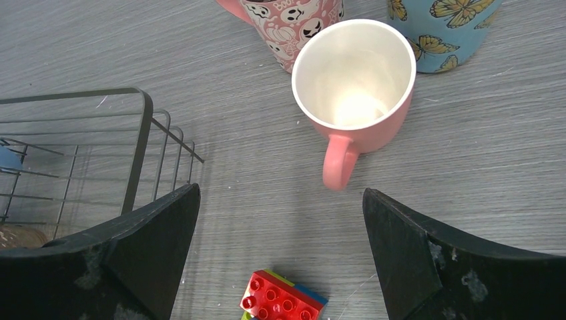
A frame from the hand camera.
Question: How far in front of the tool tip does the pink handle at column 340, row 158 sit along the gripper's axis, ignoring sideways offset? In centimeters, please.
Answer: around 4.2 centimeters

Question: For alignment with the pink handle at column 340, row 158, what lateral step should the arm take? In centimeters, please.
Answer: right: 4.0 centimeters

